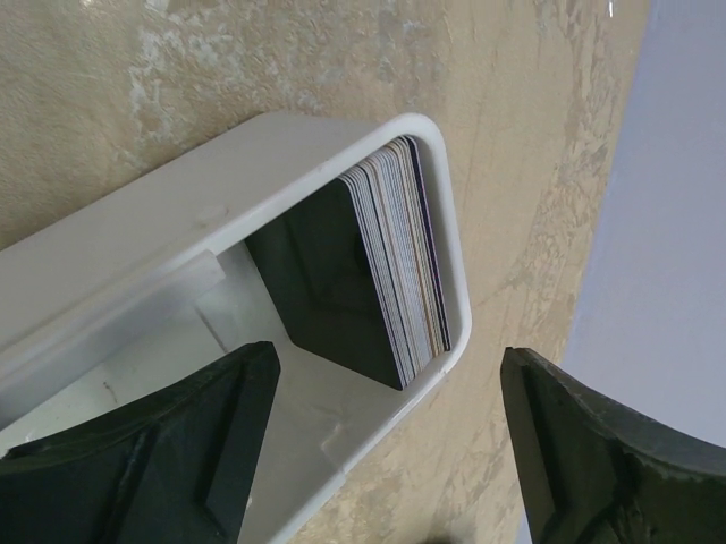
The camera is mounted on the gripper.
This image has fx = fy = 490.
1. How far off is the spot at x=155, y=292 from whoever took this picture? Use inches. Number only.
3.7
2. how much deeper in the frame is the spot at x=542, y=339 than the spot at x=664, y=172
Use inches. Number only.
2.1
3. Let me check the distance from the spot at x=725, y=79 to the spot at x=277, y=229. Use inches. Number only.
12.5
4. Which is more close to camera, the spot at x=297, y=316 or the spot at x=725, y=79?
spot at x=297, y=316
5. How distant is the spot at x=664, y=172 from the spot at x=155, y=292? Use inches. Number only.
14.1
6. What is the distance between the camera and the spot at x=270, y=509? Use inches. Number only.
5.7
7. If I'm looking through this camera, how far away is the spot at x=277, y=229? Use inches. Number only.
6.0
